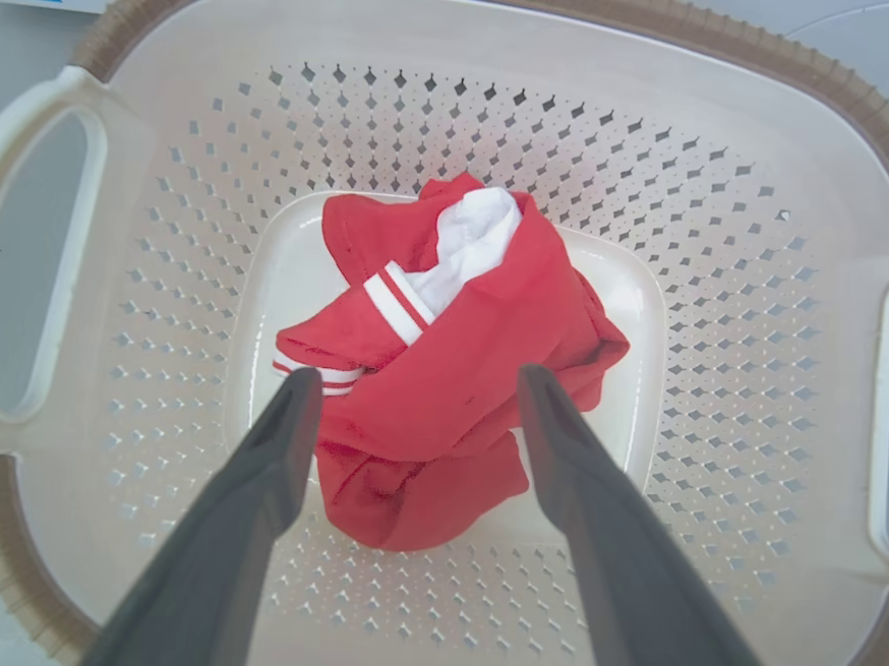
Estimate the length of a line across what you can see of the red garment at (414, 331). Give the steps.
Actual size: about 19.6 cm
Edge pixels: (330, 199), (518, 493)
Size in pixels = sqrt((518 - 330)^2 + (493 - 199)^2) = 349 px
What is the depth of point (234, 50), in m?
0.19
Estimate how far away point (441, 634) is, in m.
0.19
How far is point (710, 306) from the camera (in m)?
0.27
